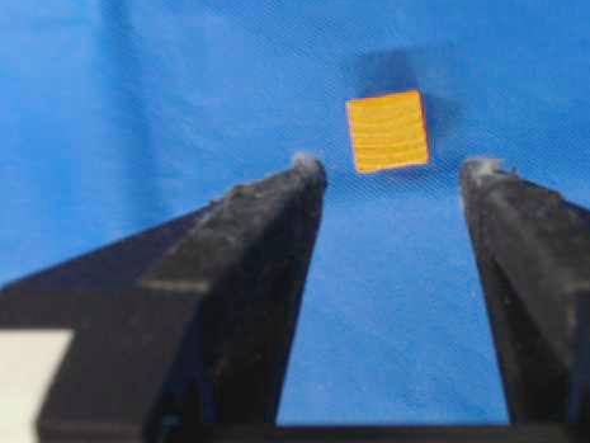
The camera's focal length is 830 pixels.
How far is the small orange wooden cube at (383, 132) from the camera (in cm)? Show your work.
Actual size ≈ 2.5 cm
Opposite edges: (352, 137), (424, 126)
Size in the image = √((424 − 352)² + (137 − 126)²) = 73 px
Distance from the camera = focal length × actual size / size in the image = 830 × 2.5 / 73 = 28.4 cm
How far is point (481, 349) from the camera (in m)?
0.303
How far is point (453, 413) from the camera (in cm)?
30.4
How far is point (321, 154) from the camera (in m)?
0.302
